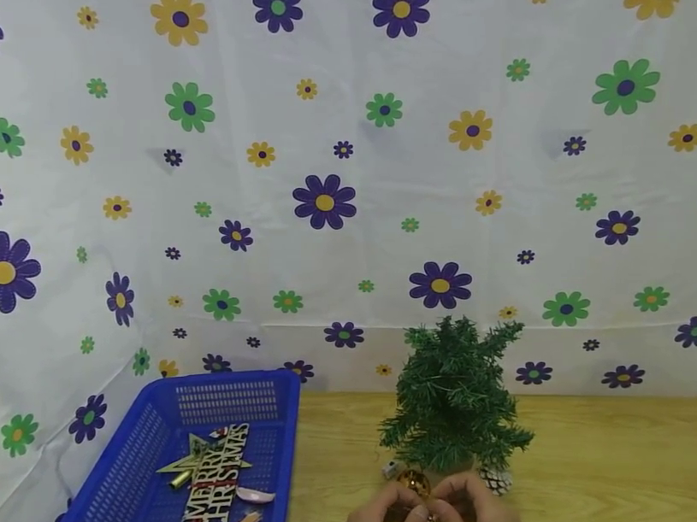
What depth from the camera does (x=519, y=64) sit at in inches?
21.57

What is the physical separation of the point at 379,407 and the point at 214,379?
0.303m

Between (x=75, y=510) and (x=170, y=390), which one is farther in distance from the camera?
(x=170, y=390)

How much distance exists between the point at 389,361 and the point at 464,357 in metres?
0.284

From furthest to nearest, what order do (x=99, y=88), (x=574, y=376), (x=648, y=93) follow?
(x=574, y=376) > (x=99, y=88) > (x=648, y=93)

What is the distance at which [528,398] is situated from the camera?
2.610 feet

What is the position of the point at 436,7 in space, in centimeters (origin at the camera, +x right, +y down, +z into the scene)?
(10.7, -34.1, 52.9)

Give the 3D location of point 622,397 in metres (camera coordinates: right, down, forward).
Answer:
(0.491, 0.273, 0.768)

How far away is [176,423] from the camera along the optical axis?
781mm

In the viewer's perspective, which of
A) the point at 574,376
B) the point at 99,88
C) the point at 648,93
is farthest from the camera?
the point at 574,376

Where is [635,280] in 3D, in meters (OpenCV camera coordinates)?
(0.448, 0.035, 0.669)

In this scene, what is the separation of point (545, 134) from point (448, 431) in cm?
45.9

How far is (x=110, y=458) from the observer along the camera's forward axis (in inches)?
24.51

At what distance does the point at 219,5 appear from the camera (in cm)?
55.5

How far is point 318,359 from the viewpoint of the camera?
32.51 inches

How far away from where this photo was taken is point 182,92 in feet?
1.964

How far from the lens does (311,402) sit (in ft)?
2.744

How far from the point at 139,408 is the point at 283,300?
29.7 cm

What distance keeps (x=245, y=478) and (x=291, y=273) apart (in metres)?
0.361

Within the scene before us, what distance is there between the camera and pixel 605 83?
0.552 m

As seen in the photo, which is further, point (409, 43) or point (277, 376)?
point (277, 376)

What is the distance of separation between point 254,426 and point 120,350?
268 millimetres

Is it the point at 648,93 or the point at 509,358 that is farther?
the point at 509,358
